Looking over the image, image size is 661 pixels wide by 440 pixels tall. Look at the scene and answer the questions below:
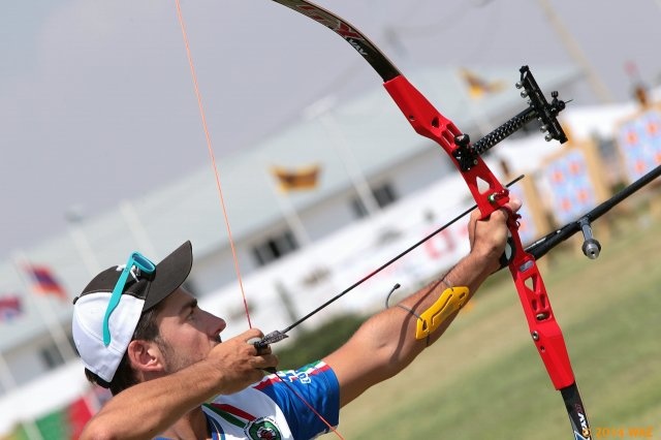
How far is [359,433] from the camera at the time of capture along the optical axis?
10.7 meters

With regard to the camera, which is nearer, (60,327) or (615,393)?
(615,393)

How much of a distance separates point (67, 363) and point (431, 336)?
112 feet

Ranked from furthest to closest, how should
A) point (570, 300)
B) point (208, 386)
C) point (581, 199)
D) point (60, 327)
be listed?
point (60, 327) > point (581, 199) > point (570, 300) > point (208, 386)

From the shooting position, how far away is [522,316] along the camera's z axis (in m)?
14.1

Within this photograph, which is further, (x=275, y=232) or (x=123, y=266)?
(x=275, y=232)

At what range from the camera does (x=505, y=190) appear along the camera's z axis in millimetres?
3648

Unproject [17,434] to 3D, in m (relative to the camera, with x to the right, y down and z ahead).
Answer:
(-6.08, 4.16, 21.02)

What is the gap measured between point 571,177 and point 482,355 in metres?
7.11

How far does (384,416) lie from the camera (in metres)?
11.1

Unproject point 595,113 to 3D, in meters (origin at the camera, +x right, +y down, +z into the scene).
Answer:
(8.27, -3.34, 33.81)

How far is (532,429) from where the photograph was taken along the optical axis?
742 centimetres

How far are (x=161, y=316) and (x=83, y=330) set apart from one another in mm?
227

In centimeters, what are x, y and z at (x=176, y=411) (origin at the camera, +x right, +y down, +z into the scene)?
(-39, 49, 275)

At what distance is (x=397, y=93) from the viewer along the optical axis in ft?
12.5

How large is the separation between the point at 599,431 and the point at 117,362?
4291 mm

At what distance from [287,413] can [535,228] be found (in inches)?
599

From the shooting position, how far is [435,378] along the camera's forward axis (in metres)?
12.3

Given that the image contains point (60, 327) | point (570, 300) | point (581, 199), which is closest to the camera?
point (570, 300)

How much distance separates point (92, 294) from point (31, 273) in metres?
26.8

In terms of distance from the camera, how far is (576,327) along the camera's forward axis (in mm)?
11148

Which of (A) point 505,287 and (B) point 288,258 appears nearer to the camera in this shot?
(A) point 505,287

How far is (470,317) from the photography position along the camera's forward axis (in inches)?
654
